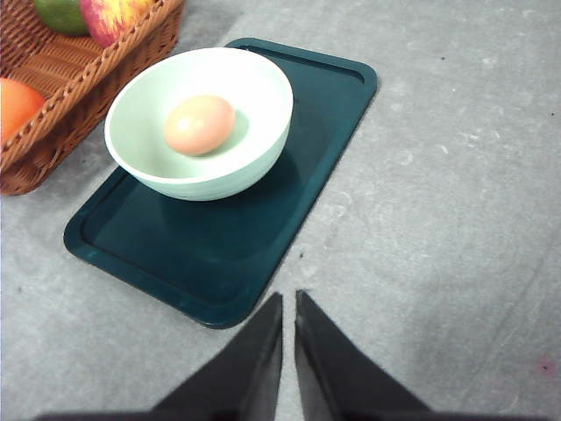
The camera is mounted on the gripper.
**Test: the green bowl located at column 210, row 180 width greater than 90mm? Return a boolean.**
True

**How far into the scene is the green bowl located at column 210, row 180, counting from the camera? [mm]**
250

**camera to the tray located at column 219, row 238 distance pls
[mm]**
290

